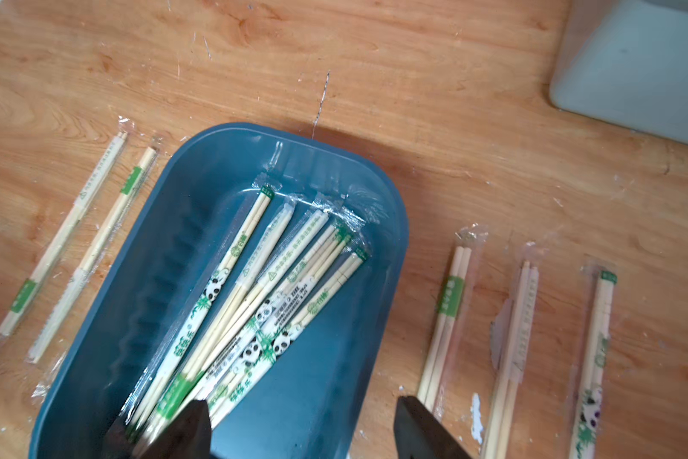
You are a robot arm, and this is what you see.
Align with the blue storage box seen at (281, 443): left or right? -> From what I can see, left.
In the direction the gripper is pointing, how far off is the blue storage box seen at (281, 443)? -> About 60 mm, forward only.
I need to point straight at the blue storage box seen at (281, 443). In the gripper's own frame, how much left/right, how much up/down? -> Move the gripper 16 mm left and 114 mm down.
